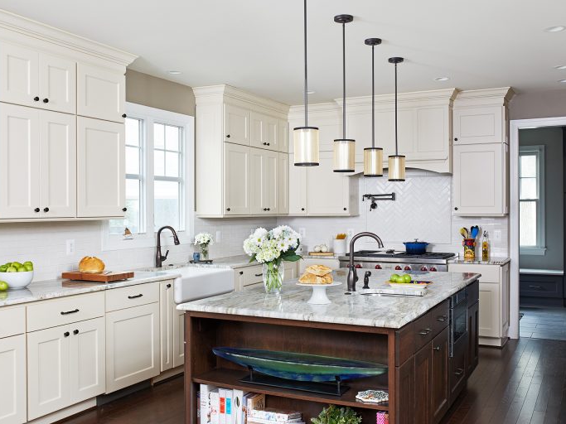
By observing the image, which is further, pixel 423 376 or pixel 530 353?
pixel 530 353

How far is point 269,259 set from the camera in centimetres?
363

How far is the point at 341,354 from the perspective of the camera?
3.26m

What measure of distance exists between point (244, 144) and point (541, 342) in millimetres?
3798

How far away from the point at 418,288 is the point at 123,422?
7.07ft

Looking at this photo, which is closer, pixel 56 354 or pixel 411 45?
pixel 56 354

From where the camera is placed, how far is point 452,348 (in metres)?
4.09

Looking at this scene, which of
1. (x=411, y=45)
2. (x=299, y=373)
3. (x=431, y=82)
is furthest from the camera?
(x=431, y=82)

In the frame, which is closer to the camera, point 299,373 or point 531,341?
point 299,373

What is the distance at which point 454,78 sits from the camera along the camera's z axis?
576 centimetres

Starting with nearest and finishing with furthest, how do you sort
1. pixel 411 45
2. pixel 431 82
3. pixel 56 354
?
1. pixel 56 354
2. pixel 411 45
3. pixel 431 82

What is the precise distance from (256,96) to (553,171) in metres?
5.15

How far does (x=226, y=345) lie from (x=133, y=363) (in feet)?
4.43

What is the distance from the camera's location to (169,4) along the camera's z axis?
3718mm

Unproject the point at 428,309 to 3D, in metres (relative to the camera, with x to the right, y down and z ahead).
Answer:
(0.83, 0.55, 3.41)

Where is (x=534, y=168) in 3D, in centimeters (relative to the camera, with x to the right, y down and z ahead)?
(386, -67, 927)

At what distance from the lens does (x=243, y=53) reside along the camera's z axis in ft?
15.9

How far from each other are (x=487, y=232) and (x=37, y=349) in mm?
4793

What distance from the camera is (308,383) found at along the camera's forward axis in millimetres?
3213

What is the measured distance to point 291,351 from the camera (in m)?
3.36

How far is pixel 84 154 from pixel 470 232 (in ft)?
13.8

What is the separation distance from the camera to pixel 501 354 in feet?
19.3

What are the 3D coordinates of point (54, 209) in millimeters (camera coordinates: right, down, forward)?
(-1590, -20, 4186)
